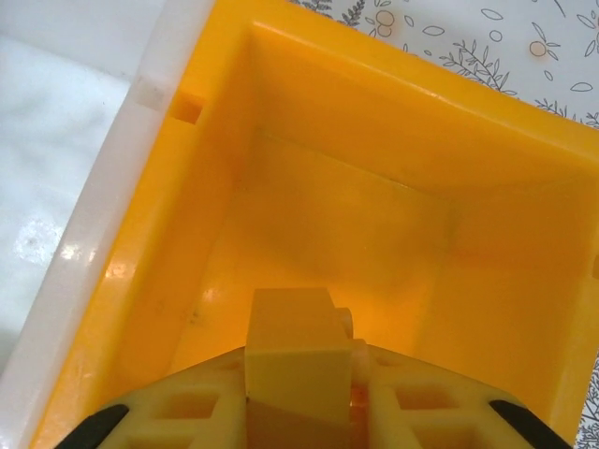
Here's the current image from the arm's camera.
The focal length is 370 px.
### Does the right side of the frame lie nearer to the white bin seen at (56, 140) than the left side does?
No.

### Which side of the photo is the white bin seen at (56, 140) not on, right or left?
Right.

